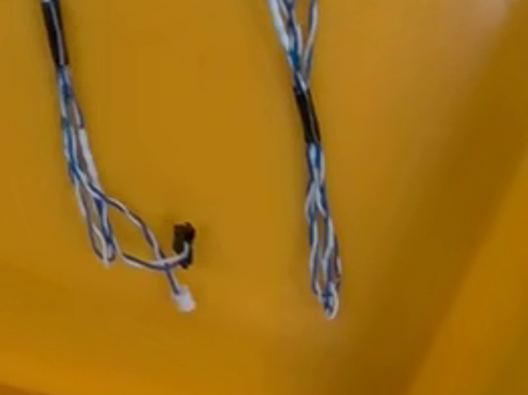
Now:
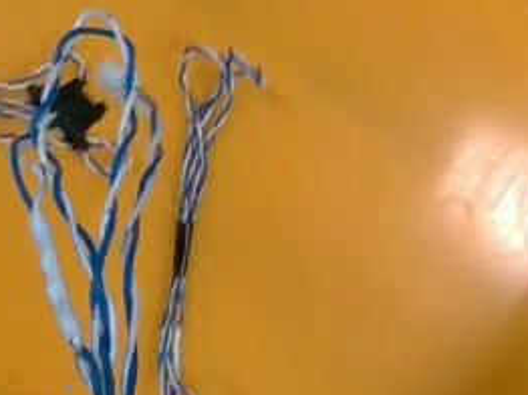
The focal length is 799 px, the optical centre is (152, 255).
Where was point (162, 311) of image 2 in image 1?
[58, 116]
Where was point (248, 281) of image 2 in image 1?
[145, 55]
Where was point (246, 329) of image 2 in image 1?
[160, 113]
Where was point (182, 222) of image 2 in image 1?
[45, 3]
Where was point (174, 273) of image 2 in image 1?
[56, 67]
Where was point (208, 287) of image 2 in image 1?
[101, 74]
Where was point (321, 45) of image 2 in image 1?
out of view
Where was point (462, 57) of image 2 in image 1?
out of view
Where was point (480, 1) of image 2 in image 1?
out of view
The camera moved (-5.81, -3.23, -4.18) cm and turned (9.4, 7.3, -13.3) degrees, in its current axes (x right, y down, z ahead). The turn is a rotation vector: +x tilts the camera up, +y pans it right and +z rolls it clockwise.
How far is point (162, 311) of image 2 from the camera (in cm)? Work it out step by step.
Match in image 1: (58, 116)
Lens distortion: small
Without the rotation = (58, 116) rotated by (-9.4, -7.3, 13.3) degrees = (-24, 216)
Shift in x = -24 - 162 = -186 px
Pixels from centre = -24 - 152 = -176 px
Depth = (focal length × move right - pixels from centre × move ahead) / shift = (799 × (-5.81) - (-176) × (-4.18)) / (-186) = (-4642.19 - 735.68) / (-186) = -5377.87 / (-186) = 28.9 cm
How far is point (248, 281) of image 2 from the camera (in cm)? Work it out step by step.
Match in image 1: (145, 55)
Lens distortion: small
Without the rotation = (145, 55) rotated by (-9.4, -7.3, 13.3) degrees = (75, 180)
Shift in x = 75 - 248 = -173 px
Pixels from centre = 75 - 152 = -77 px
Depth = (focal length × move right - pixels from centre × move ahead) / shift = (799 × (-5.81) - (-77) × (-4.18)) / (-173) = (-4642.19 - 321.86) / (-173) = -4964.05 / (-173) = 28.7 cm
